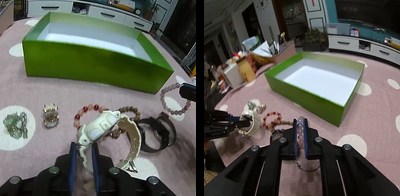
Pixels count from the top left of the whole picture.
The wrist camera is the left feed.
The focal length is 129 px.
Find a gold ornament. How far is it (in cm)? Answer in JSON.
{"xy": [51, 118], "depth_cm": 17.3}
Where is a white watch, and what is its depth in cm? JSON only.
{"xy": [102, 127], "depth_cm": 10.4}
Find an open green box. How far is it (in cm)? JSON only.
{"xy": [94, 64], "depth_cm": 19.6}
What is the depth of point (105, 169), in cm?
7.9
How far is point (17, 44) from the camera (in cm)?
26.8
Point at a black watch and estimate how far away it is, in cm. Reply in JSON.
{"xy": [156, 135], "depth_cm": 19.6}
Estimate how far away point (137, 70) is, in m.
0.204
